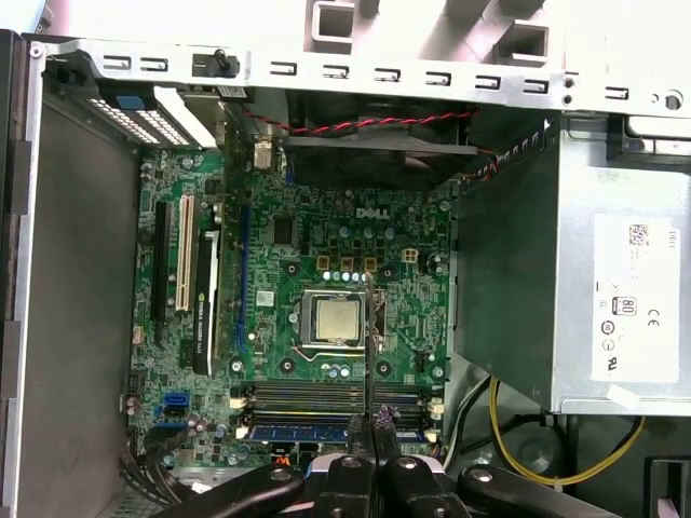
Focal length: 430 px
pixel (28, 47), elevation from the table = 161 millimeters
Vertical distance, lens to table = 346 millimeters
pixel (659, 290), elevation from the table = 151 millimeters
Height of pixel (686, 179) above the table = 150 millimeters
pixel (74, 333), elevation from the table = 81 millimeters
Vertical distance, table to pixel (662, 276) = 151 millimeters
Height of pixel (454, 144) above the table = 149 millimeters
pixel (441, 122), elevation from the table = 153 millimeters
